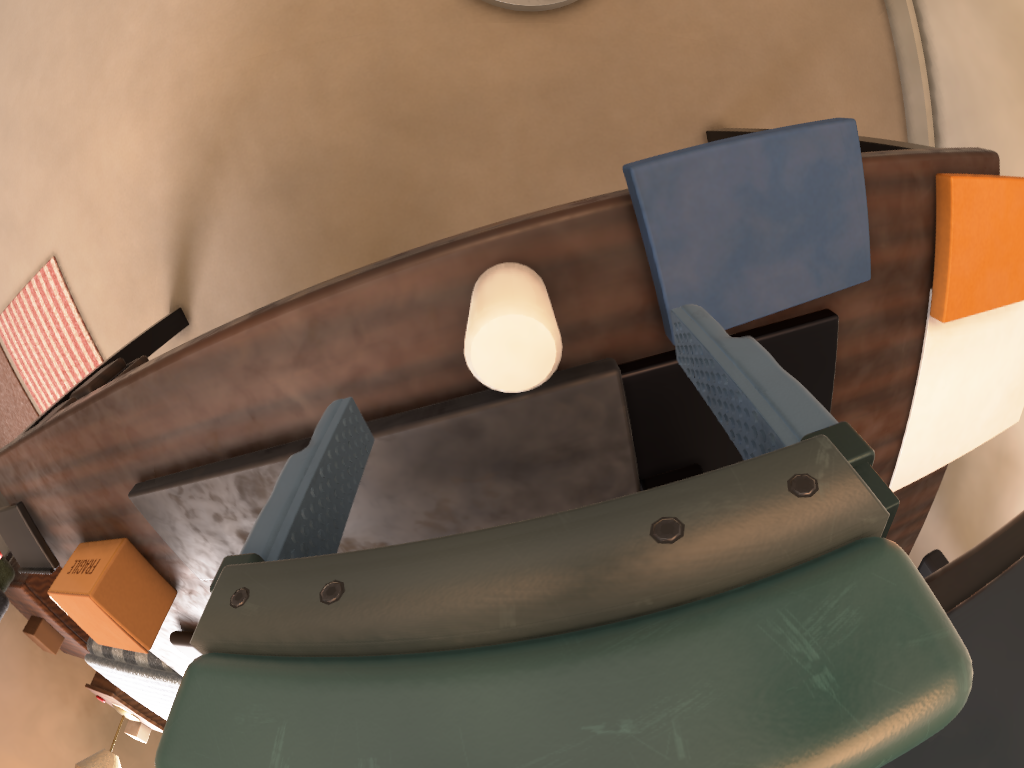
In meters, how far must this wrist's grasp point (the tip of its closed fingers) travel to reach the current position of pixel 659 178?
0.205

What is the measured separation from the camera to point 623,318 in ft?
1.144

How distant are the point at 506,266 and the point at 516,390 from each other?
0.099m

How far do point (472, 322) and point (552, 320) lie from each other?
45mm

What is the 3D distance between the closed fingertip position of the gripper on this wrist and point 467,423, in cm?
21.2

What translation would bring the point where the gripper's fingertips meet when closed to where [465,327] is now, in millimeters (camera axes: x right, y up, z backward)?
(-36, 41, -197)

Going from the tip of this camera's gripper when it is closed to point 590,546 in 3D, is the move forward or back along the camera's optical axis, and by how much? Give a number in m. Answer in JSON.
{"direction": "back", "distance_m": 0.094}

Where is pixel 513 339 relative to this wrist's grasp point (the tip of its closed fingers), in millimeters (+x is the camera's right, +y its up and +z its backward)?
(1, 22, -99)

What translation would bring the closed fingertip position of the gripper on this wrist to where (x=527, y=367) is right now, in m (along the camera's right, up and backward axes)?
(0.008, 0.007, -0.108)

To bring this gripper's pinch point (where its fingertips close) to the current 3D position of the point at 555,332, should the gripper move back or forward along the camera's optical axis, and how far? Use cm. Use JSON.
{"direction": "forward", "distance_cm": 10.1}

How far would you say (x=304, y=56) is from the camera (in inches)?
31.01

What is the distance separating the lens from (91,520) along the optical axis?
47.4 cm

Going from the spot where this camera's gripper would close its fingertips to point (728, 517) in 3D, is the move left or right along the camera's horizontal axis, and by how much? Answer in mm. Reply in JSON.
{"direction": "right", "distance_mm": 28}

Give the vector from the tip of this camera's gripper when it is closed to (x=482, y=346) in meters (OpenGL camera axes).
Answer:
(-0.017, 0.019, -0.101)

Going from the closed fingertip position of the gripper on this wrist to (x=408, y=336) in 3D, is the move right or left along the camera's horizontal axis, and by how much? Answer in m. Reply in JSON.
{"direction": "left", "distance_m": 0.081}

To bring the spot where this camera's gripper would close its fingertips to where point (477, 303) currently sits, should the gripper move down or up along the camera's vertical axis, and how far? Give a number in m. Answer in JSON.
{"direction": "up", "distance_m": 0.047}

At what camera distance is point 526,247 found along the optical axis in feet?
1.049

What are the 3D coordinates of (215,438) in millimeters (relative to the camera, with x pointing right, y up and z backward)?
(-300, -55, -397)

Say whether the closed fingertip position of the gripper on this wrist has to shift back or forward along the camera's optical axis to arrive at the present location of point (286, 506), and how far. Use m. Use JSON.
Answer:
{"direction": "back", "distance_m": 0.046}
